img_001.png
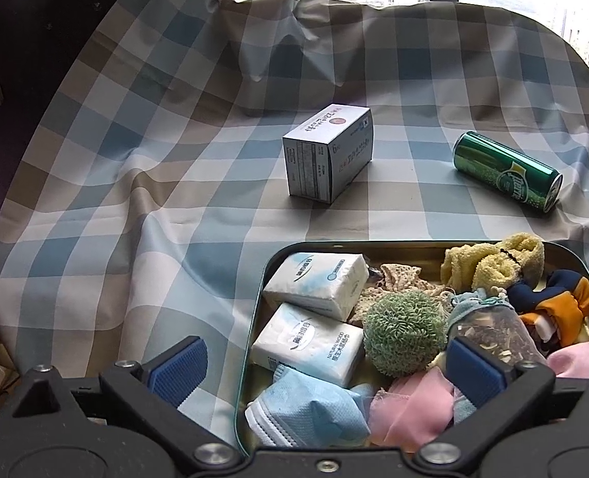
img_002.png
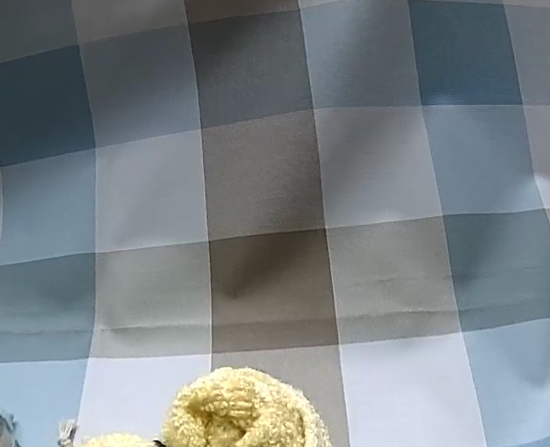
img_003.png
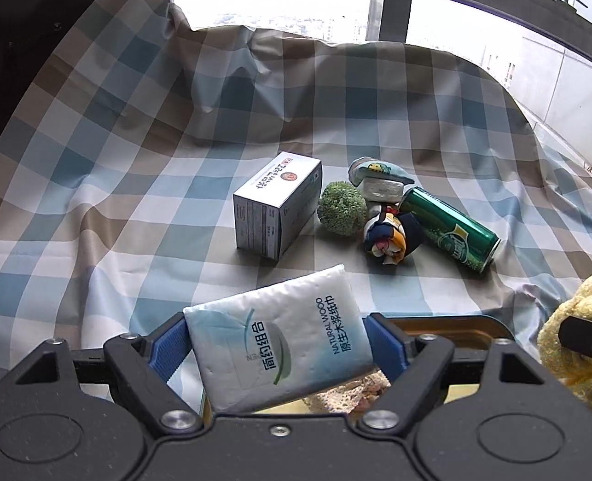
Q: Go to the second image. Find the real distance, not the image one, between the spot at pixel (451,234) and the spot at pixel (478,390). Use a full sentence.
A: The spot at pixel (478,390) lies at a distance from the spot at pixel (451,234) of about 85 mm.
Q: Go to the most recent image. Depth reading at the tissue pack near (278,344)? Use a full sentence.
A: From the lens, the tissue pack near (278,344) is about 126 mm away.
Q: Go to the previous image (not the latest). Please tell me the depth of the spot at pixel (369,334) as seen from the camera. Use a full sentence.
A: The spot at pixel (369,334) lies at roughly 297 mm from the camera.
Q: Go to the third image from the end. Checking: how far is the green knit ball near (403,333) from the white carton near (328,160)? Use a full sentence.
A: The green knit ball near (403,333) and the white carton near (328,160) are 222 mm apart.
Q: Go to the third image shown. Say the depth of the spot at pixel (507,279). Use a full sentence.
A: The spot at pixel (507,279) lies at roughly 391 mm from the camera.
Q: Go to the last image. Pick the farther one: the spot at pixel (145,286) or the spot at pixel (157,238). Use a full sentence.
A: Looking at the spot at pixel (145,286) and the spot at pixel (157,238), the one further back is the spot at pixel (157,238).
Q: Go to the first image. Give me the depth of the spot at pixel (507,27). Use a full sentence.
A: The distance from the camera to the spot at pixel (507,27) comes out to 602 mm.
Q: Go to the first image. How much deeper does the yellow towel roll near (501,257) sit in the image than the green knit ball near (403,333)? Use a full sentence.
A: Taking the green knit ball near (403,333) as the reference, the yellow towel roll near (501,257) is farther away by 61 mm.
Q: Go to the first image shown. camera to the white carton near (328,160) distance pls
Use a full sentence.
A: The white carton near (328,160) appears at a camera distance of 401 mm.
